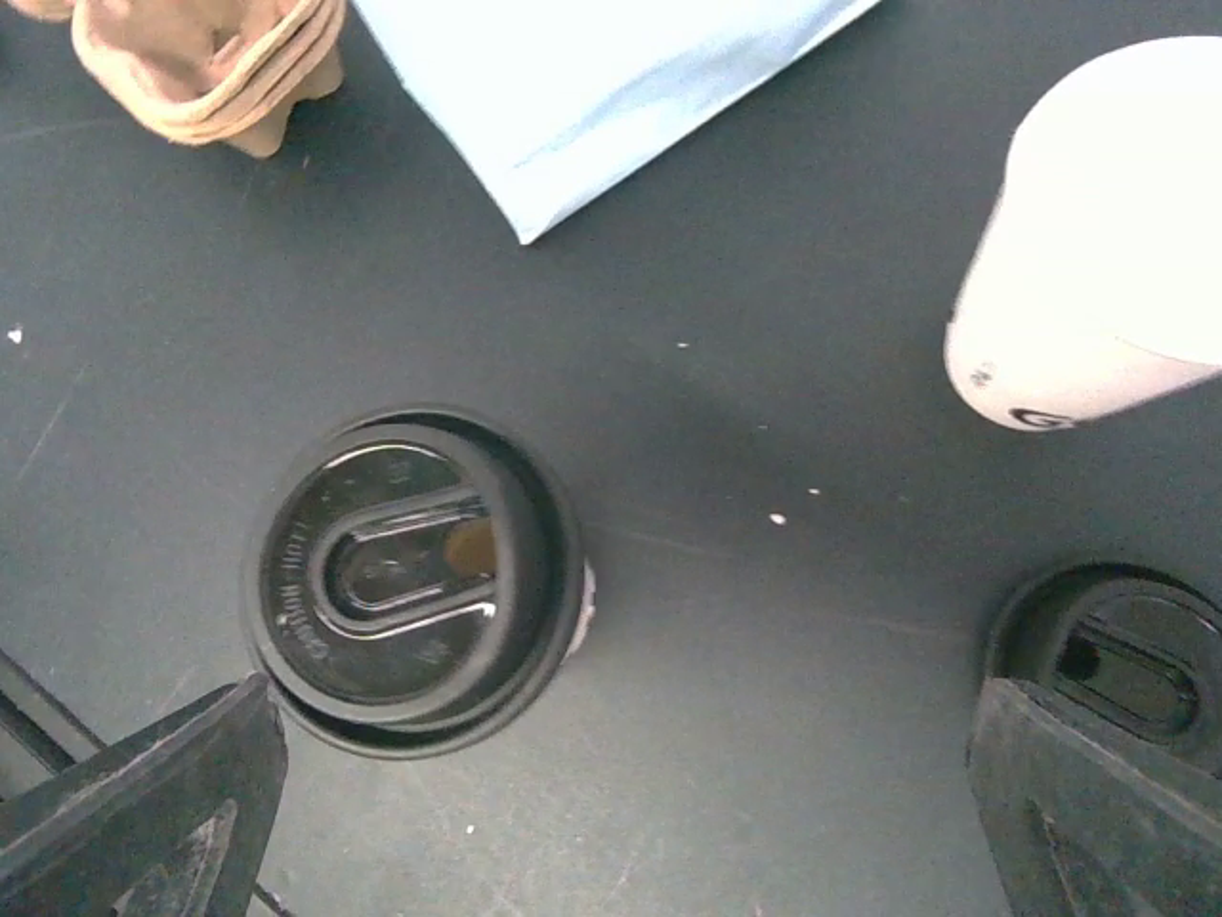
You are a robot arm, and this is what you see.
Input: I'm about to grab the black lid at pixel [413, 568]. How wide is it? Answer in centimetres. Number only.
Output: 7.9
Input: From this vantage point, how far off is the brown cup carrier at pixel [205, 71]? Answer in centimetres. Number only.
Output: 35.8
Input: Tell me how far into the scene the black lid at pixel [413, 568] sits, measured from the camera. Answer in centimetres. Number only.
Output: 17.9
